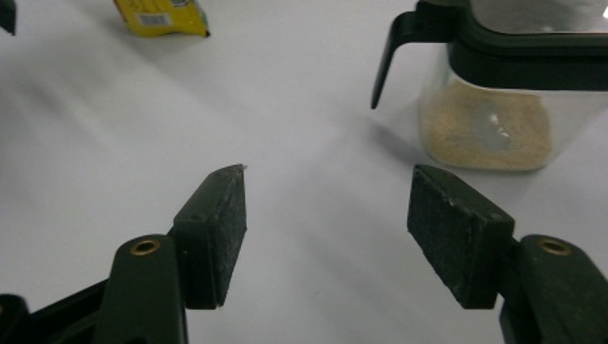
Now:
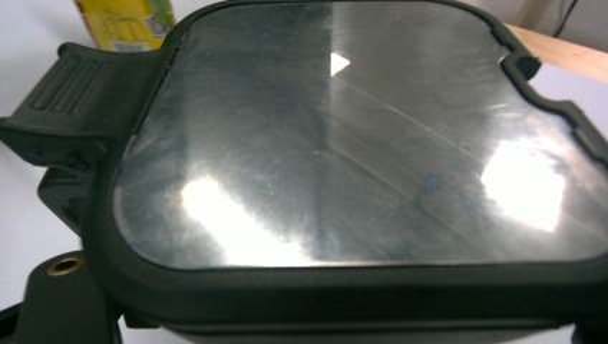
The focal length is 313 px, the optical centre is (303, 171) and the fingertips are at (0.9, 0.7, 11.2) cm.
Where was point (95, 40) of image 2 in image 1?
[122, 14]
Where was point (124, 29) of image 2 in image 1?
[147, 2]
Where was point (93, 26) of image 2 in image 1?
[120, 1]
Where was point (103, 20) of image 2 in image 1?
out of view
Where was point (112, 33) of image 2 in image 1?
[137, 6]
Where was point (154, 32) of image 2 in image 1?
[173, 2]
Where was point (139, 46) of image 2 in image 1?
[162, 16]
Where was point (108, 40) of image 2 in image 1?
[134, 13]
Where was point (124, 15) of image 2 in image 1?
out of view
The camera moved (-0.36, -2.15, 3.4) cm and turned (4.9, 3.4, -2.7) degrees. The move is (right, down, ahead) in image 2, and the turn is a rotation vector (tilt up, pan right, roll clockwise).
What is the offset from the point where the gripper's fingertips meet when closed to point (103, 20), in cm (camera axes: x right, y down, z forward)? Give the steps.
Match in image 1: out of view, so can't triangulate
Estimated depth ≈ 22.9 cm
Right of the camera ≈ -14.8 cm
Down from the camera ≈ -11.2 cm
From the fingertips = (right, down, depth) - fingertips = (-14.8, -11.2, 22.9) - (0.9, 0.7, 11.2) = (-15.7, -11.9, 11.7) cm
Would closing now pinch that exact spot? no
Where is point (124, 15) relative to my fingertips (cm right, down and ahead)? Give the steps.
Match in image 1: out of view, so can't triangulate
Estimated depth ≈ 22.4 cm
Right of the camera ≈ -13.0 cm
Down from the camera ≈ -11.4 cm
From the fingertips = (right, down, depth) - fingertips = (-13.0, -11.4, 22.4) - (0.9, 0.7, 11.2) = (-13.9, -12.1, 11.2) cm
Would closing now pinch that exact spot? no
